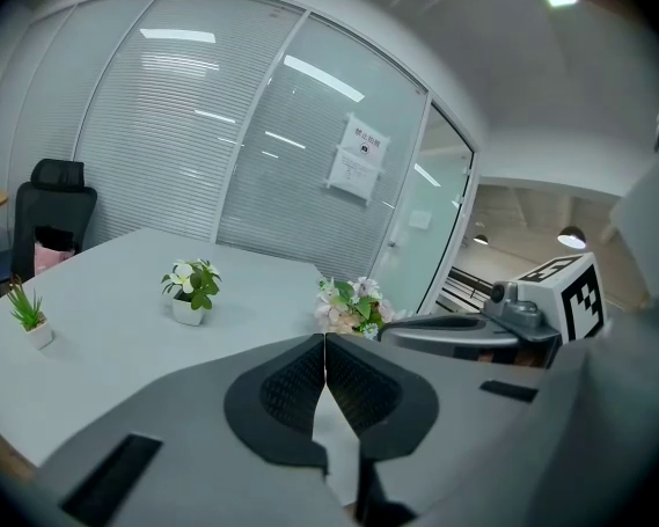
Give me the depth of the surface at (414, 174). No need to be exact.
approximately 122 centimetres
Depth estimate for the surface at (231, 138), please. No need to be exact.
approximately 69 centimetres
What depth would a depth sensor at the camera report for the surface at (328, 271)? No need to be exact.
approximately 119 centimetres
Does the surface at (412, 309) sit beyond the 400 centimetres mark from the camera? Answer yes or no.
no
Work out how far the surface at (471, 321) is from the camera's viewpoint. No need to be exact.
approximately 14 centimetres
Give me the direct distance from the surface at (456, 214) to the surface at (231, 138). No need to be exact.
approximately 213 centimetres
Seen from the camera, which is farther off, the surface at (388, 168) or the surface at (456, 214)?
the surface at (456, 214)
